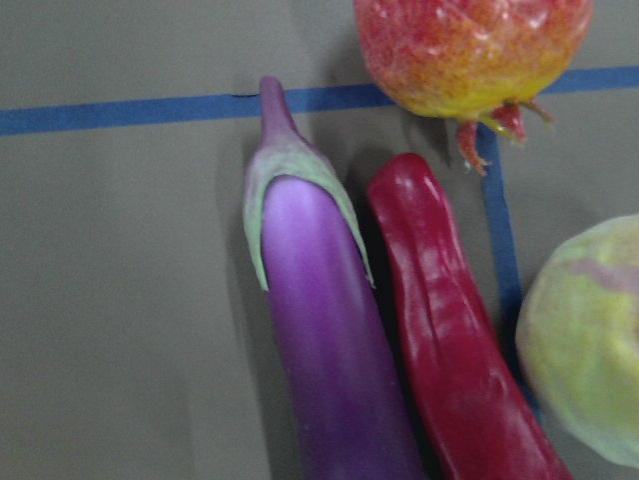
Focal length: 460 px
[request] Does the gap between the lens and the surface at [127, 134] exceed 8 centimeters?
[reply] Yep
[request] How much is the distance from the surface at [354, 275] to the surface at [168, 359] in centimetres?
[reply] 7.9
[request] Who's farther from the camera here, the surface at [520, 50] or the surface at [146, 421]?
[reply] surface at [146, 421]
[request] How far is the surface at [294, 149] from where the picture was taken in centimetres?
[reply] 15.7
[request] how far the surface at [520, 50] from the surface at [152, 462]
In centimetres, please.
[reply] 18.4
